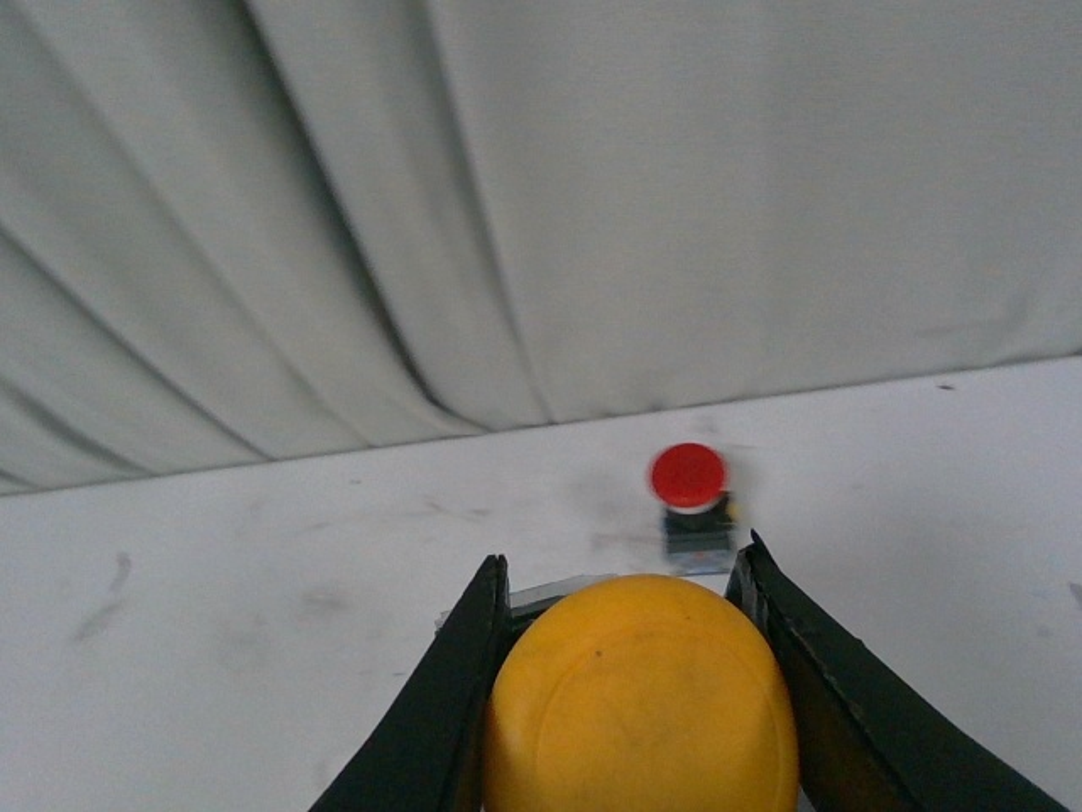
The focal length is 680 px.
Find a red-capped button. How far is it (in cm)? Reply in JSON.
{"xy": [688, 474], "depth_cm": 32.5}
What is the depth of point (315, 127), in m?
0.288
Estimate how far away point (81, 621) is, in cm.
46.7
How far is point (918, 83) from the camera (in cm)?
26.5
